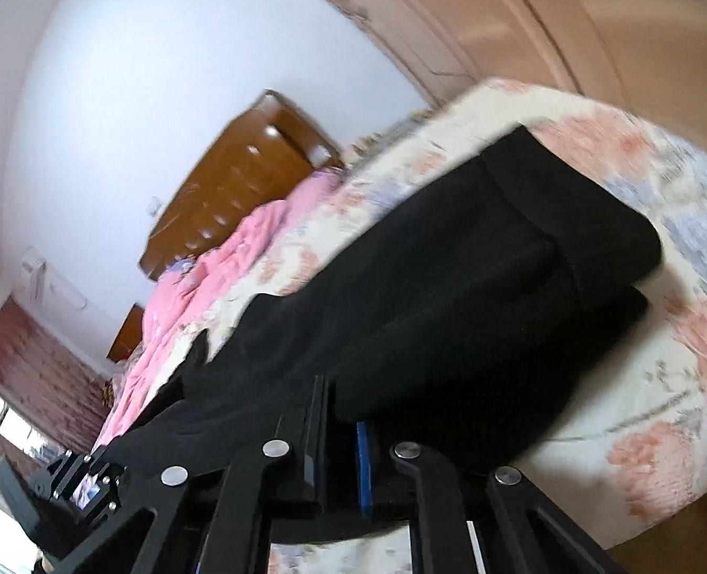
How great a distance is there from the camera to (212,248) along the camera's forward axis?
2068 mm

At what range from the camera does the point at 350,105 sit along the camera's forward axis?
160.1cm

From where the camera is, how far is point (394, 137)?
4.818 ft

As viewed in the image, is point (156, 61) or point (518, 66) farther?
point (156, 61)

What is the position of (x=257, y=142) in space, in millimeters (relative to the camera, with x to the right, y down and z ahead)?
(-531, -828, 1649)

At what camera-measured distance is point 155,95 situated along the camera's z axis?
153.4 cm

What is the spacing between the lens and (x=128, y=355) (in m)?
3.313

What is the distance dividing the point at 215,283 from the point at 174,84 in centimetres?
138.5

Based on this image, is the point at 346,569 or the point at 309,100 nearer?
the point at 346,569

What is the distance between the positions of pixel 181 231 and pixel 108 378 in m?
3.462

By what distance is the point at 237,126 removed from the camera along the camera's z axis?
1.621 metres

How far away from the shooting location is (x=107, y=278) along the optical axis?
2563 millimetres

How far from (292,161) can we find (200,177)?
0.650 m

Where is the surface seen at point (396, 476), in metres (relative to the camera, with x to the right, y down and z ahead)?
(0.011, 0.044, 0.067)

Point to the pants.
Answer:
(441, 317)

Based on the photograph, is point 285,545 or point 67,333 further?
point 67,333

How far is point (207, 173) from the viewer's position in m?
1.798

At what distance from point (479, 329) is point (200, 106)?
211.8 cm
